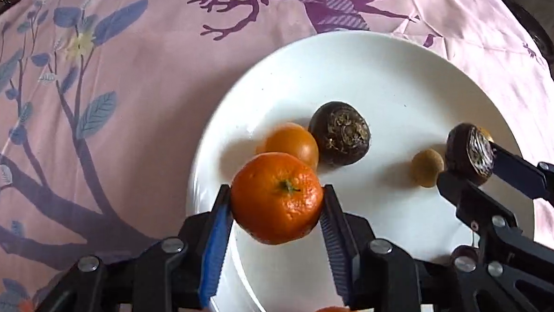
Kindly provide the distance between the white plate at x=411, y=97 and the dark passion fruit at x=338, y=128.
Approximately 8.8 cm.
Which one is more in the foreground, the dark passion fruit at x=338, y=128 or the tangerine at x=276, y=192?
Should be the tangerine.
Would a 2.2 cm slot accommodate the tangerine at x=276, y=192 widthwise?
no
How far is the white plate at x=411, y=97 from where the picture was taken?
About 21.5 cm.
